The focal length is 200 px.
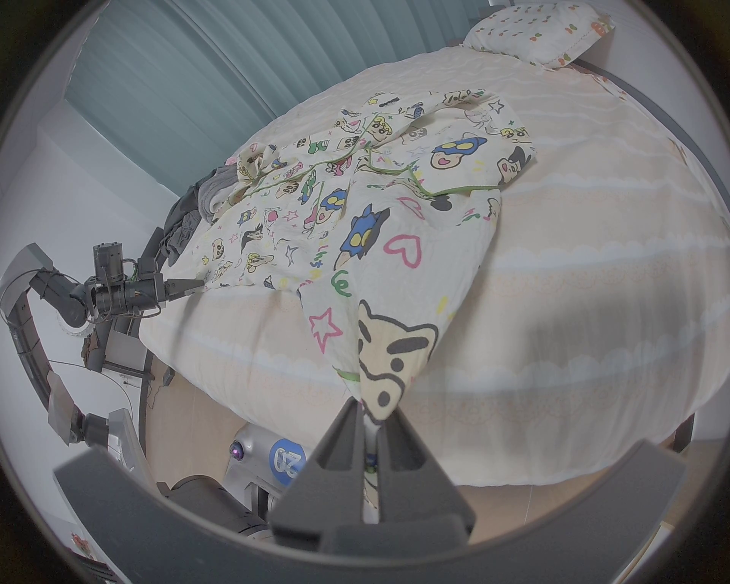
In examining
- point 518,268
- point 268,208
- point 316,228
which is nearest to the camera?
point 518,268

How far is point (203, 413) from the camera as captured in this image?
81.9 centimetres

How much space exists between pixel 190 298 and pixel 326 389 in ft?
1.282

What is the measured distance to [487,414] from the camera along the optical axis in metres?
0.092

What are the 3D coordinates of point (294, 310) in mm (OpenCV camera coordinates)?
(-65, 17, 177)

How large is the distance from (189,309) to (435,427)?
0.445 meters

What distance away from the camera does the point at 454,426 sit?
0.317 feet

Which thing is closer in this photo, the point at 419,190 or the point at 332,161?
the point at 419,190

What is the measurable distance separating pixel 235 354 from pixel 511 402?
0.258 m

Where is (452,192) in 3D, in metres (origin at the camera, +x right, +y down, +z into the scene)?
(0.068, -0.077, 0.134)

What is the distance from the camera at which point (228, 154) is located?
1399 mm

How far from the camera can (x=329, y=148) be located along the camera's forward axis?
27.6 cm

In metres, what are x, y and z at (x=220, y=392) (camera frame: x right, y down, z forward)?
(-0.186, 0.129, 0.202)

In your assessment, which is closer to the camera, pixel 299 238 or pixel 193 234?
pixel 299 238

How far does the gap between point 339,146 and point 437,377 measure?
1.094ft

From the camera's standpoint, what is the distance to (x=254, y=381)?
17.4 cm

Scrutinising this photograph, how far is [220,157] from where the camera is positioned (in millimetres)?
1416

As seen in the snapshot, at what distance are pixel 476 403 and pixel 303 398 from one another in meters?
0.125

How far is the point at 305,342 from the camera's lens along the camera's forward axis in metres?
0.160

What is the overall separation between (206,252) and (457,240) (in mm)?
471

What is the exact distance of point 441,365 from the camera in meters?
0.112

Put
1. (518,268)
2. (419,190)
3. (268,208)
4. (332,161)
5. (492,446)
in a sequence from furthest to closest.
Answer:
(268,208) → (332,161) → (419,190) → (518,268) → (492,446)

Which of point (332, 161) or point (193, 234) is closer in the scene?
point (332, 161)
